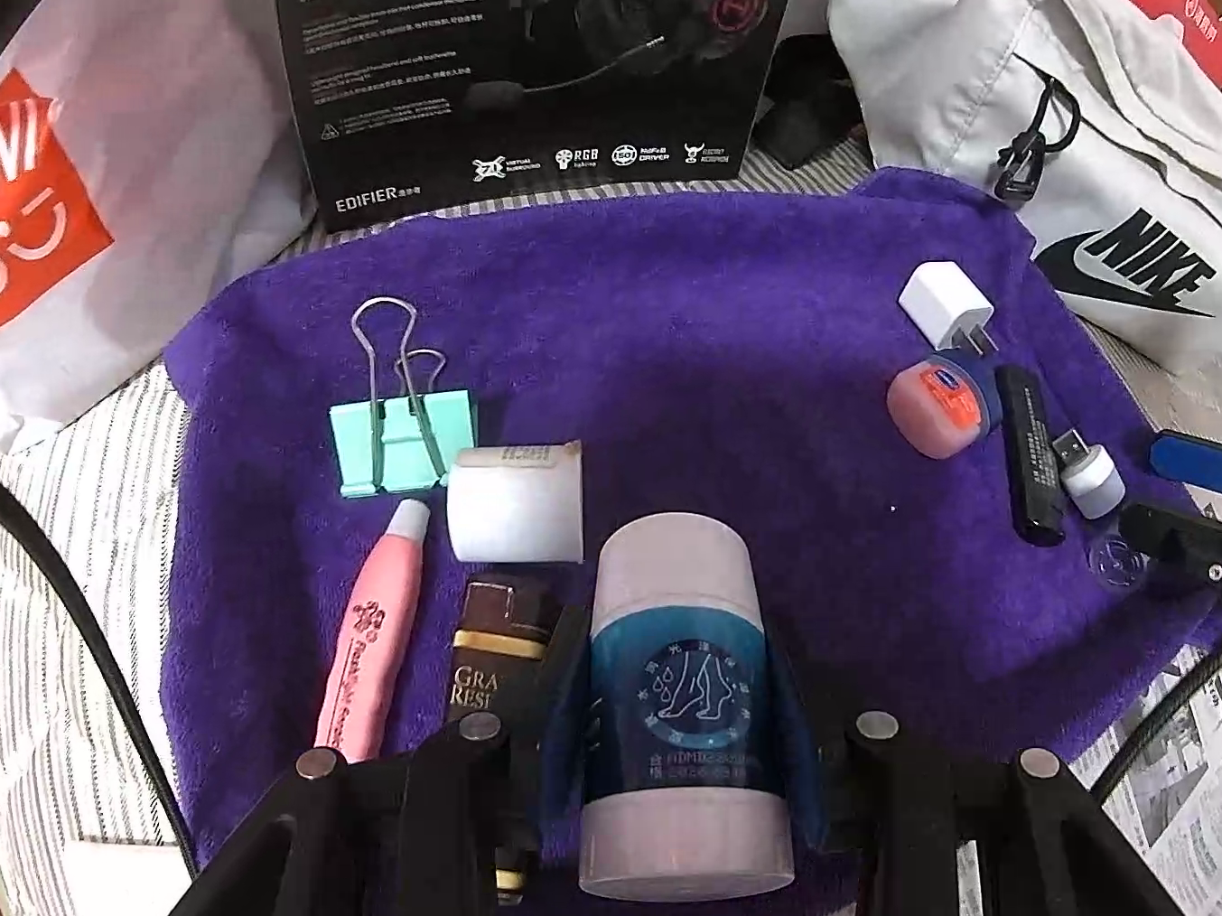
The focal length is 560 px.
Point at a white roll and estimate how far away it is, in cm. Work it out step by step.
Position in the image: (518, 503)
Edge pixels: (514, 446), (515, 563)
Span in pixels = √((515 − 514)² + (563 − 446)²) = 117 px
Physical span ≈ 2.8 cm
Distance from the camera = focal length × physical span / span in pixels = 560 × 2.8 / 117 = 13.4 cm
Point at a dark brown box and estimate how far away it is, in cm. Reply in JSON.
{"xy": [496, 648], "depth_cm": 12.0}
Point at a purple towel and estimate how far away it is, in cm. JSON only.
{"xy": [686, 320], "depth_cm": 19.3}
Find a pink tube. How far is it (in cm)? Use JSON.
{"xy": [374, 621], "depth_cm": 11.6}
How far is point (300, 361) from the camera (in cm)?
14.5
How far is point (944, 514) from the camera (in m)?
0.170
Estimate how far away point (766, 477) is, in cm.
16.6
